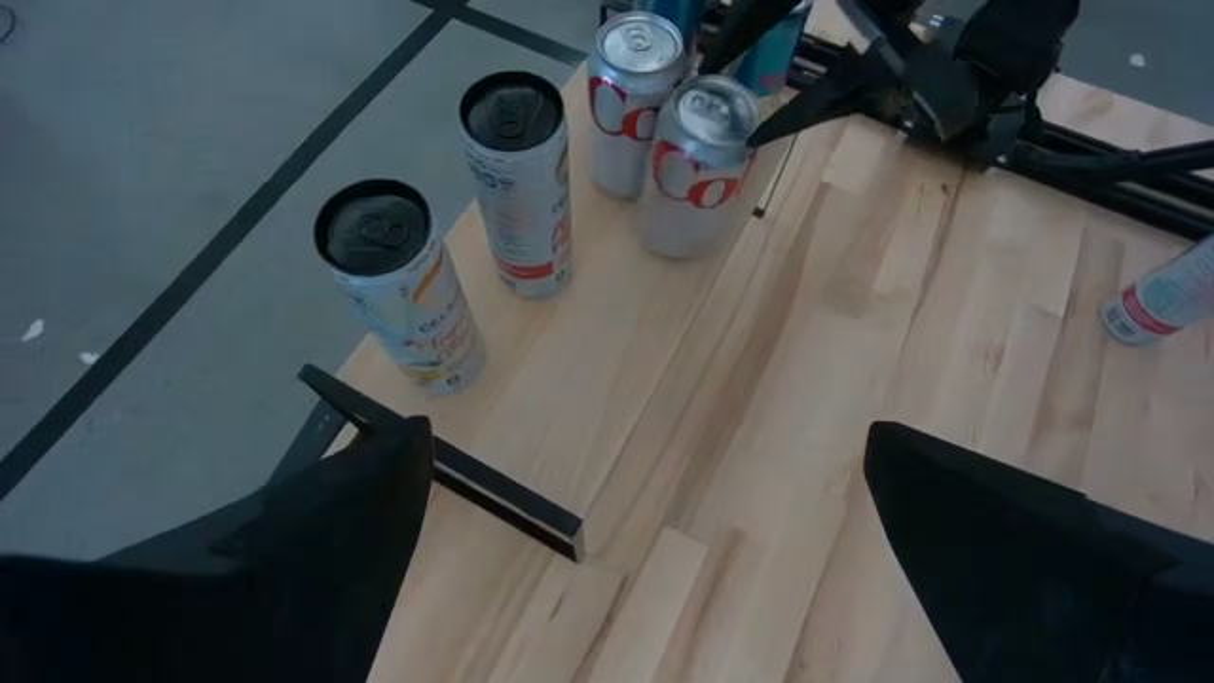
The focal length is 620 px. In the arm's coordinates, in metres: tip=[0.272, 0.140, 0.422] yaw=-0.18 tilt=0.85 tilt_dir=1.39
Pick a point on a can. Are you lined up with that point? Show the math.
Can: pixel (700, 162)
Going straight down, the gripper lands at: (622, 630)
Error right in the image ~ 0.044 m
Error up in the image ~ 0.241 m
Image right, in the arm's axes = (cos(yaw), sin(yaw)) = (cos(-0.18), sin(-0.18)) = (0.984, -0.179)
Image up, in the arm's axes = (-sin(yaw), cos(yaw)) = (0.179, 0.984)
Move = error right * image right + error up * image up = 0.044 * (0.984, -0.179) + 0.241 * (0.179, 0.984) = (0.086, 0.229) m
Goal = tip + move = (0.272, 0.140) + (0.086, 0.229) = (0.358, 0.369) m
Distance to move = sqrt(0.086**2 + 0.229**2) = 0.245 m
Lined up (within 0.02 m)? 0.245 >= 0.02, so no
